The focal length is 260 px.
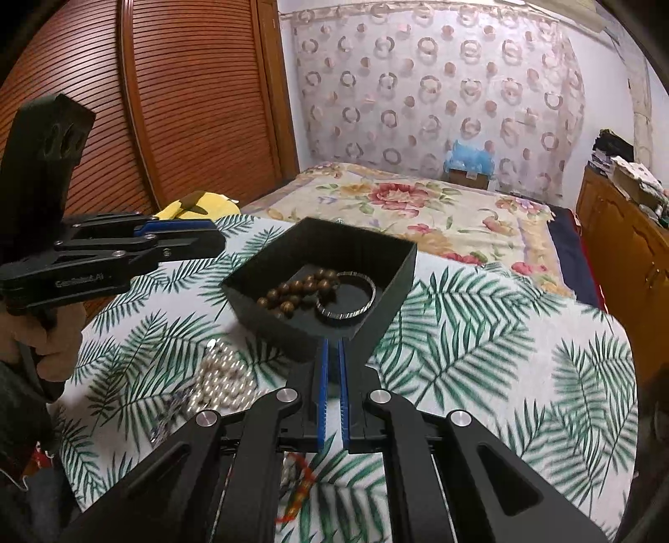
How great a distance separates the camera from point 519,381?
0.159 m

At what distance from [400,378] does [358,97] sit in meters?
2.103

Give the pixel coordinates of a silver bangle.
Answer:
[353, 314]

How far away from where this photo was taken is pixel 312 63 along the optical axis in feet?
5.078

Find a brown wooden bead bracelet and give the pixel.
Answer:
(298, 290)

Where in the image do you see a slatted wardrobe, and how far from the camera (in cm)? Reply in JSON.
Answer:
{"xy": [188, 105], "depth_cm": 69.2}

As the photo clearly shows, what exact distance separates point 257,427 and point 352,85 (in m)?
2.197

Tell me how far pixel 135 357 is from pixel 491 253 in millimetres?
907

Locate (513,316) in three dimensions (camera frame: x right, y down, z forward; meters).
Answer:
(0.178, 0.034, 0.208)

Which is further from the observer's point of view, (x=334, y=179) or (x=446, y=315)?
(x=334, y=179)

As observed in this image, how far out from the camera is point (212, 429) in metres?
0.060

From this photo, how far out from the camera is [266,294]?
0.255 m

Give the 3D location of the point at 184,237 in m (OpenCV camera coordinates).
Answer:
(-0.087, -0.026, 0.131)

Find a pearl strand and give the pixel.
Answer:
(226, 375)

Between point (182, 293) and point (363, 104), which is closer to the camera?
point (182, 293)

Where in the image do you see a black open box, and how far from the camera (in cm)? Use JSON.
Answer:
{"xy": [376, 267], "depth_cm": 25.5}

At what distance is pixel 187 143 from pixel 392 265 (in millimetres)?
957

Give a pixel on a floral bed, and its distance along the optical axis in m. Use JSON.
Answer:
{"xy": [417, 209], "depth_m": 0.992}

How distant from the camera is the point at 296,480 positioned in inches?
5.21

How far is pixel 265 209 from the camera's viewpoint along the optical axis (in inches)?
37.42

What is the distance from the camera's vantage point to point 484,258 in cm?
70.4

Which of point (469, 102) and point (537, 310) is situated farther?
point (469, 102)

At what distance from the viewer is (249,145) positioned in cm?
106.5
